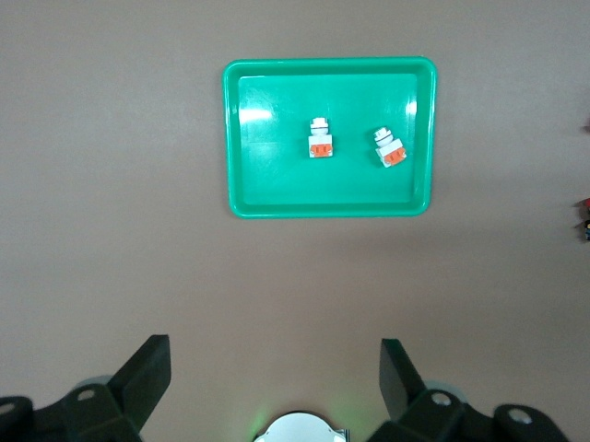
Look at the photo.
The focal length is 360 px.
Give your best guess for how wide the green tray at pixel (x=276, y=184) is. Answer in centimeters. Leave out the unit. 33.6
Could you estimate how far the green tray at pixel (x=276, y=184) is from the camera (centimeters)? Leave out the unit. 61.9
